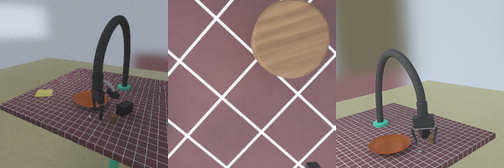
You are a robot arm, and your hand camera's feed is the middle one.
<question>The cylinder at (290, 38) vs the point at (317, 144): is the first one farther from the camera?
[A] Yes [B] No</question>
<answer>[B] No</answer>
<question>Could you estimate how far the point at (209, 27) is from the camera?
[A] 24.6 centimeters [B] 11.6 centimeters [C] 5.5 centimeters</question>
<answer>[B] 11.6 centimeters</answer>
<question>Give me the depth of the point at (311, 120).
[A] 6.6 centimeters [B] 12.7 centimeters [C] 1.8 centimeters [D] 3.4 centimeters</question>
<answer>[B] 12.7 centimeters</answer>
<question>From where this photo was taken, how far away is the point at (203, 73)?
[A] 6.5 centimeters [B] 12.0 centimeters</question>
<answer>[B] 12.0 centimeters</answer>
<question>How far from the camera would you say the point at (248, 53) is?
[A] 19.4 centimeters [B] 11.9 centimeters [C] 7.3 centimeters [D] 4.5 centimeters</question>
<answer>[B] 11.9 centimeters</answer>
<question>From the point at (209, 27), how far is the cylinder at (290, 38)?
[A] 5.4 centimeters [B] 3.3 centimeters</question>
<answer>[A] 5.4 centimeters</answer>
<question>Work out how far the point at (202, 34) is from the camera's viewpoint.
[A] 43.6 centimeters [B] 28.1 centimeters [C] 11.7 centimeters [D] 18.1 centimeters</question>
<answer>[C] 11.7 centimeters</answer>
<question>depth from camera for the point at (238, 112)
[A] 18.9 centimeters [B] 8.3 centimeters [C] 28.6 centimeters [D] 12.5 centimeters</question>
<answer>[D] 12.5 centimeters</answer>
